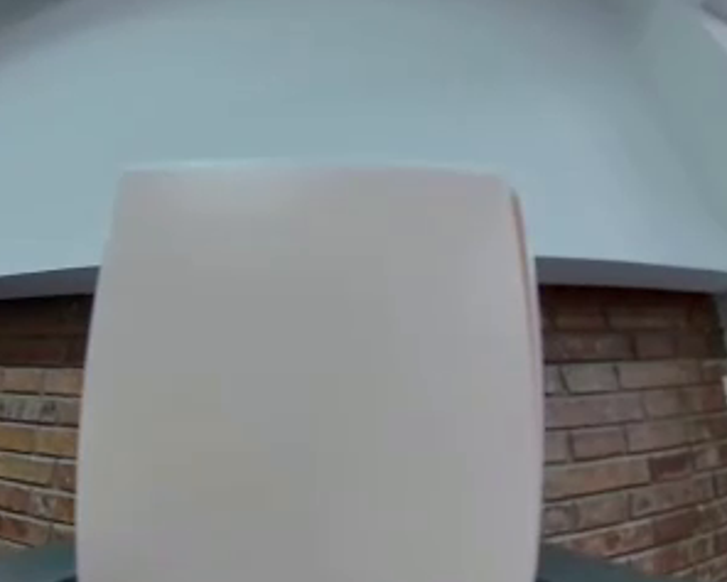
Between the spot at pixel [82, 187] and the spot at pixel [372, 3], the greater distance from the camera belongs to the spot at pixel [372, 3].
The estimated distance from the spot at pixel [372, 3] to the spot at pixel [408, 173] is 1044 mm.
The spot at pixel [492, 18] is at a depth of 865 mm.
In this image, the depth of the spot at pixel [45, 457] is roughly 481 mm.
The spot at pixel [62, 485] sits 466 mm from the camera.
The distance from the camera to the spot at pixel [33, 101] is 681 mm.
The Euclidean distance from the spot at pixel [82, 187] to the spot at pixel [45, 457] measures 510 mm.
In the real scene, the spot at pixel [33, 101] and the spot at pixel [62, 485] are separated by 920 mm, point to point.
